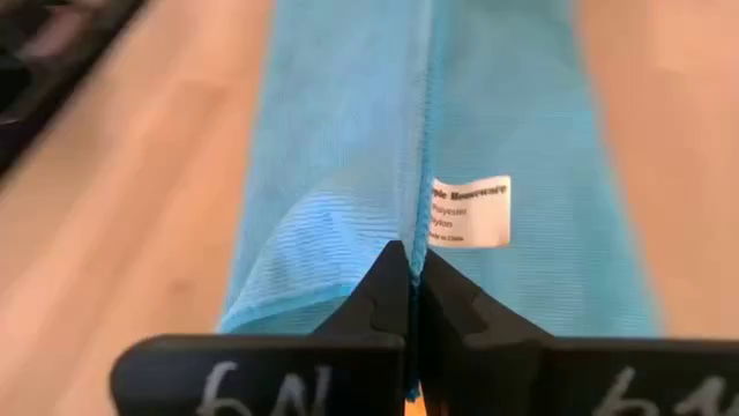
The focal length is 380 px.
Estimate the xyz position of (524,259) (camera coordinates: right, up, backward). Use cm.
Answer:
(8.7, -2.8, -20.8)

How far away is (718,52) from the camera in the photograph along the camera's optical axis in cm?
28.7

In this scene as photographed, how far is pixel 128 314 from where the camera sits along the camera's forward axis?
183mm

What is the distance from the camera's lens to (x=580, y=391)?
3.6 cm

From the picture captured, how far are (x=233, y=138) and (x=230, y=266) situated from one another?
8.1 cm

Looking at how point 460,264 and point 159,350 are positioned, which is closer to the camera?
point 159,350

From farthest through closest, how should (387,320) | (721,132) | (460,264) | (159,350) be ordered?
(721,132)
(460,264)
(387,320)
(159,350)

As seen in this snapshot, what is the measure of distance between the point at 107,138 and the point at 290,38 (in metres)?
0.13

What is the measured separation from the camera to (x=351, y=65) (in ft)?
0.83

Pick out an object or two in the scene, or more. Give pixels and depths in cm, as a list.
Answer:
- white tag [470,210]: 21.8 cm

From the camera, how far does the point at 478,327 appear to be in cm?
6.2

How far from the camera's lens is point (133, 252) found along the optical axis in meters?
0.20

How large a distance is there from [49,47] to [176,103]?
2.99 inches

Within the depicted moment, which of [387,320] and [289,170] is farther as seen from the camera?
[289,170]

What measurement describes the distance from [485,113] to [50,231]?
264 millimetres

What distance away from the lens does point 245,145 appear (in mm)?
228

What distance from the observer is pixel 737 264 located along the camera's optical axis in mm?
216

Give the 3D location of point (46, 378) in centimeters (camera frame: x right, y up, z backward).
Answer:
(-14.8, -7.8, -17.0)
